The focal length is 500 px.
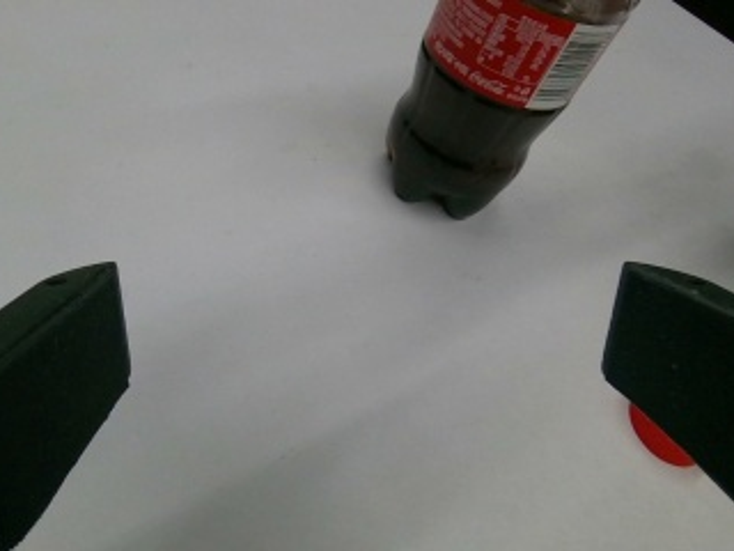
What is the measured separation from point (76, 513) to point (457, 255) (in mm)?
169

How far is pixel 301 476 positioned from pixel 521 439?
0.265 ft

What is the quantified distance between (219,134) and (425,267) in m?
0.11

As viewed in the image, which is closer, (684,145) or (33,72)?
(33,72)

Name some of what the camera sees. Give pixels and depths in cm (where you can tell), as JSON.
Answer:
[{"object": "cap", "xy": [657, 439]}, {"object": "bottle", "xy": [482, 97], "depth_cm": 18.1}]

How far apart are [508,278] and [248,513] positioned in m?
0.14

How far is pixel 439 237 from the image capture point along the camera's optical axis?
8.93 inches

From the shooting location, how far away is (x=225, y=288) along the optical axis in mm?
183

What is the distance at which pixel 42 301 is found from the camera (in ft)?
0.23

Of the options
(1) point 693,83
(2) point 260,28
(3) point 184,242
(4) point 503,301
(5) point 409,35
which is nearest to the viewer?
(3) point 184,242

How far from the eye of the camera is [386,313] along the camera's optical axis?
0.20 metres

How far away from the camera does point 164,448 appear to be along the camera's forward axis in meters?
0.15

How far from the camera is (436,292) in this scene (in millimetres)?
209

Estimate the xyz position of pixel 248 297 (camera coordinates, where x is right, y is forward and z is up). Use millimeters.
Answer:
(-44, 183, -8)

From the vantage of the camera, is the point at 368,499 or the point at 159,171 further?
the point at 159,171

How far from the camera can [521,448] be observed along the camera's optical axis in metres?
0.18

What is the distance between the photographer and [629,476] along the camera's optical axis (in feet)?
0.61

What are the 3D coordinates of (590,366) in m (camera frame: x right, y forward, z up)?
(0.091, 0.210, -0.037)
